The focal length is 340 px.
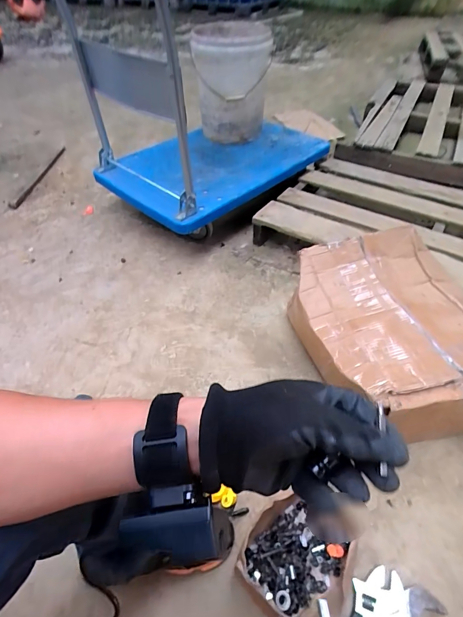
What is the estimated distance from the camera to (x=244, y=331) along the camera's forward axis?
3.325 ft

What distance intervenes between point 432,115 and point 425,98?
18.62 inches

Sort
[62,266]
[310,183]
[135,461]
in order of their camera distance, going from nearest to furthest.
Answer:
1. [135,461]
2. [62,266]
3. [310,183]

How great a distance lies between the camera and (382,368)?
0.67m

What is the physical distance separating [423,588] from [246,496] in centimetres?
33.5

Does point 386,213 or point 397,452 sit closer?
point 397,452

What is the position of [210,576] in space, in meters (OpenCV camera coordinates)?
(-0.037, 0.485, 0.624)

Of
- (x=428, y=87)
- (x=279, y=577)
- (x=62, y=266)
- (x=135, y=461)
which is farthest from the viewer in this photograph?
(x=428, y=87)

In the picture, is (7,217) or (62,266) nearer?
(62,266)

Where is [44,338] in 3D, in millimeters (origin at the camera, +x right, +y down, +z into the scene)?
(-543, 86, 1001)

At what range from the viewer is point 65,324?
3.424 feet

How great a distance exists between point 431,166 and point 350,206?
0.53 metres

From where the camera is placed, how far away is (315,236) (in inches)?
45.52

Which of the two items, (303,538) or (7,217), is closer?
(303,538)

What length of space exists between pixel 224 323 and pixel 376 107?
168.9 cm

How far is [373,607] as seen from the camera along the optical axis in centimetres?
57.3

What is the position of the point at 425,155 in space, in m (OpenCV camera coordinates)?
(0.861, -0.679, 1.527)

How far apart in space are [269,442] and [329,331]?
58.7 cm

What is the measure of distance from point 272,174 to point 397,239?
1.860 feet

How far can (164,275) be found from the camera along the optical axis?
1.18 metres

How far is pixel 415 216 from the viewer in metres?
1.27

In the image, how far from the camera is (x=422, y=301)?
0.80 metres

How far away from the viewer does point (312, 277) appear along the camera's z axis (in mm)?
844
